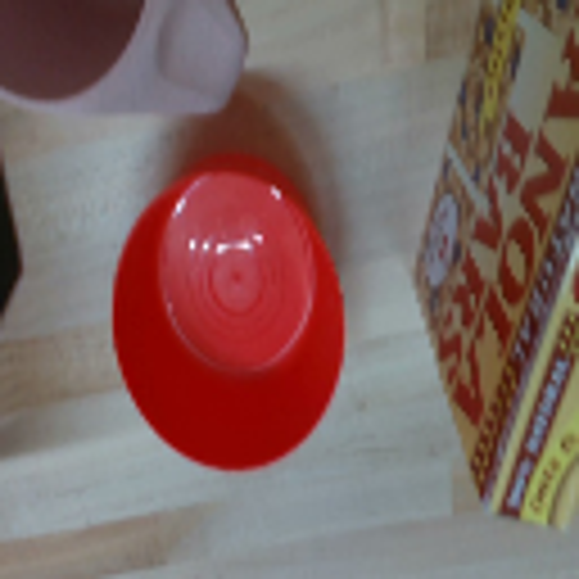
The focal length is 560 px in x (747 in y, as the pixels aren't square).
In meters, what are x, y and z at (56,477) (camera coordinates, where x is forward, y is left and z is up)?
(0.357, 0.148, -0.090)

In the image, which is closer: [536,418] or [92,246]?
[536,418]

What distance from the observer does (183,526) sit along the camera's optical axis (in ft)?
1.224

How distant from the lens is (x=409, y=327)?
322mm

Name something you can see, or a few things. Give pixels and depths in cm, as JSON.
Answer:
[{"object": "mug", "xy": [142, 52], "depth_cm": 16.9}]

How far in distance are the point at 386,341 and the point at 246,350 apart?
8.2cm

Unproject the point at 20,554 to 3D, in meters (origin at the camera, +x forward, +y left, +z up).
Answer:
(0.379, 0.182, -0.134)

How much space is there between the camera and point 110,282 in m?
0.311

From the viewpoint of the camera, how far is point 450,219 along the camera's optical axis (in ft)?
0.896

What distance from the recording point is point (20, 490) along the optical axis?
1.182ft

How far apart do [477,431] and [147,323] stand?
0.169 metres

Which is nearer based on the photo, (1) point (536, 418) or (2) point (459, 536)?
(1) point (536, 418)

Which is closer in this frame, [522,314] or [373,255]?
[522,314]

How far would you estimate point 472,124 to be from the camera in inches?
10.25

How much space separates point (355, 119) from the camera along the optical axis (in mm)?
280

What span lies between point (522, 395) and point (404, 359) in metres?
0.128

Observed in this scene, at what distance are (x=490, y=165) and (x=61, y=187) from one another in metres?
0.211

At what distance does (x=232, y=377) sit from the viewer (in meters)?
0.319
